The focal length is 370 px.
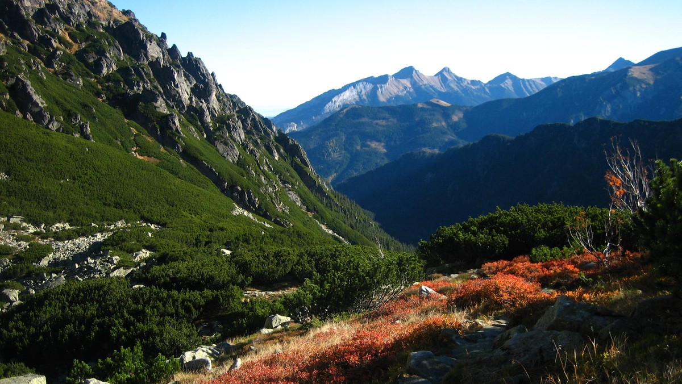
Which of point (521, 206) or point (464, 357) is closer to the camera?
point (464, 357)

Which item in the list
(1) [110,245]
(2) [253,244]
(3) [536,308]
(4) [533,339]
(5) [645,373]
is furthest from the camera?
(2) [253,244]

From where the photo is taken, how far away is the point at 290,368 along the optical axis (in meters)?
8.16

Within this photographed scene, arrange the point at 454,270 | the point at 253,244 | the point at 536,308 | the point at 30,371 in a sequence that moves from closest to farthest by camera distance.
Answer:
the point at 536,308 → the point at 30,371 → the point at 454,270 → the point at 253,244

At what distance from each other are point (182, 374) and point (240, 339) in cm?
483

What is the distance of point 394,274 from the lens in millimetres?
16016

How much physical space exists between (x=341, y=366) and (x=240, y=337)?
996 cm

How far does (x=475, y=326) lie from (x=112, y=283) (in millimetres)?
23771

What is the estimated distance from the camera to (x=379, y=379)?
7.03 meters

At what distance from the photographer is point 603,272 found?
1306 centimetres

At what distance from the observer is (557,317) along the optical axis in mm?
7012

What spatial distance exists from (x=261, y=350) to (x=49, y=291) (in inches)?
841

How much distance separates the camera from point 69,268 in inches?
1877

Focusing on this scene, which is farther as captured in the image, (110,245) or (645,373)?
(110,245)

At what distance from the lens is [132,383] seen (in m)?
10.8

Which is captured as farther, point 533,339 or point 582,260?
point 582,260

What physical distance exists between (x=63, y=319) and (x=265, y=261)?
50.2 ft

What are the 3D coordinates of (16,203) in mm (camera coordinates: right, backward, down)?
(-63323, -71562, 2271)

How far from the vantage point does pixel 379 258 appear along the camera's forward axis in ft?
71.2

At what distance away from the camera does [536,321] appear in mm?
8641

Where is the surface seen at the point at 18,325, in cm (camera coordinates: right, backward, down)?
(-1671, -1902, 693)

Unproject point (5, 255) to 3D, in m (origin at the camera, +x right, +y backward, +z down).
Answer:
(-50.63, -55.38, 9.65)

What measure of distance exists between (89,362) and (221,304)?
22.8 ft
